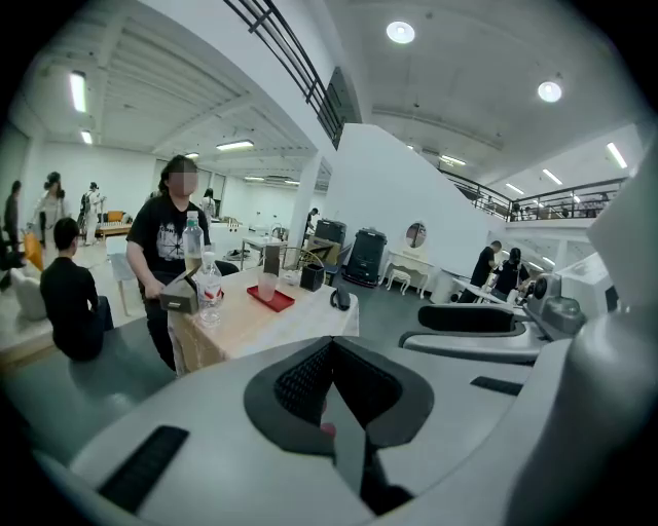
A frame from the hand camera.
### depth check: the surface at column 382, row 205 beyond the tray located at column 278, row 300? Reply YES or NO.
YES

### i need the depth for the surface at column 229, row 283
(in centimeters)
64 cm, roughly.

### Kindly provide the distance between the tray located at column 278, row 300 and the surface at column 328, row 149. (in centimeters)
I'd say 352 cm.

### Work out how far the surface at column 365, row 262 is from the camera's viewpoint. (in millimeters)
Roughly 2849 mm.

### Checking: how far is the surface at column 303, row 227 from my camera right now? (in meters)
Roughly 3.04 m from the viewpoint.

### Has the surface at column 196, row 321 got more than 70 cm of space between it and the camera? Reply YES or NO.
NO

